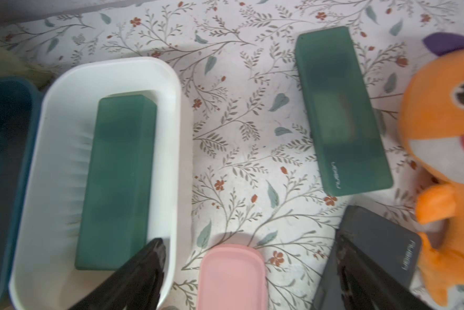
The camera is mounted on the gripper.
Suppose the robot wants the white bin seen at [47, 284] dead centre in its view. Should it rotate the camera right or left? left
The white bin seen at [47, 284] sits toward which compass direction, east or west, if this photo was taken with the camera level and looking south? east
